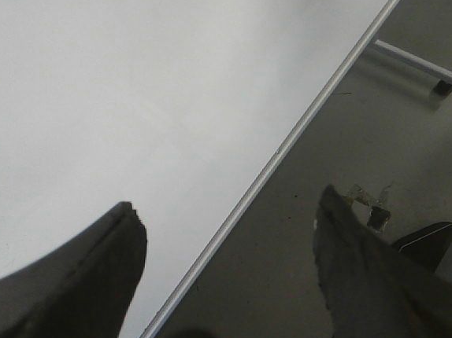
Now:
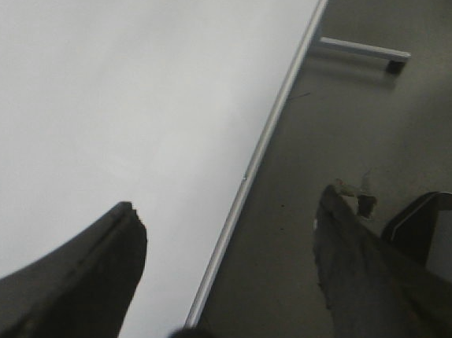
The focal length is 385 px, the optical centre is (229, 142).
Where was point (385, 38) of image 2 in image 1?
[442, 56]
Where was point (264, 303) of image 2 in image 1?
[254, 285]
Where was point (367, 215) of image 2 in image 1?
[377, 228]
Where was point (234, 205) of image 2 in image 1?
[255, 181]
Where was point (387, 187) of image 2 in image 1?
[404, 205]
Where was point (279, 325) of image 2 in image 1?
[263, 310]
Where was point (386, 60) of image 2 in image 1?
[436, 78]
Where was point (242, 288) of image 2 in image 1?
[237, 266]
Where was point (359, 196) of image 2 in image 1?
[373, 207]
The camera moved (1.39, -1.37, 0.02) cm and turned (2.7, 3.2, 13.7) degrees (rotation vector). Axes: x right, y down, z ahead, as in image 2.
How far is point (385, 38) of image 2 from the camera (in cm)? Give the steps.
In image 1: (442, 56)
Lens distortion: small
Corrected for the turn = (442, 56) rotated by (-2.7, -3.2, -13.7) degrees = (390, 33)
Shift in x = 390 - 385 = 5 px, too small to triangulate
Estimated depth ~ 129.1 cm
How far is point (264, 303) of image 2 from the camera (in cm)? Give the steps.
In image 1: (254, 285)
Lens distortion: small
Corrected for the turn = (254, 285) rotated by (-2.7, -3.2, -13.7) degrees = (269, 298)
Shift in x = 269 - 264 = 5 px, too small to triangulate
Estimated depth ~ 108.3 cm
